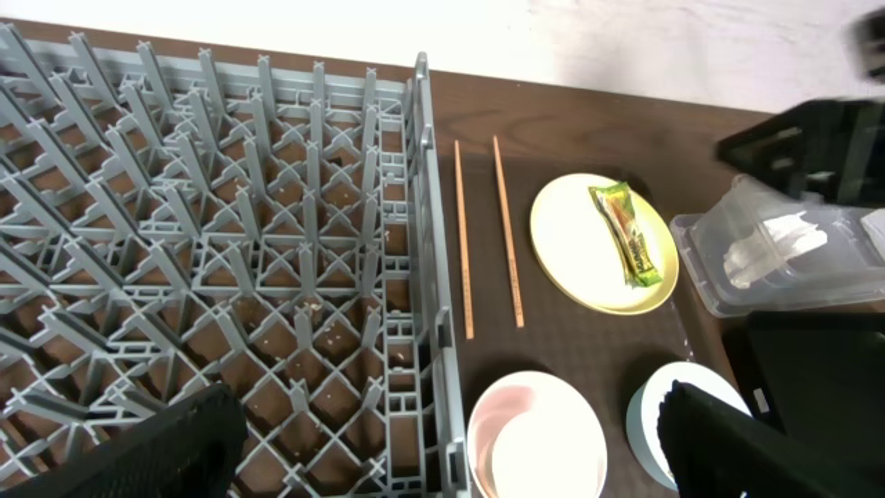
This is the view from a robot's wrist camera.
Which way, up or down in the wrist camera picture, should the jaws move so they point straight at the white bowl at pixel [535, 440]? down
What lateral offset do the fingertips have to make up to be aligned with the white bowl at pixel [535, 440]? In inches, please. 3.2 to the right
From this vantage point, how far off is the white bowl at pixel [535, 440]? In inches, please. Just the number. 15.8
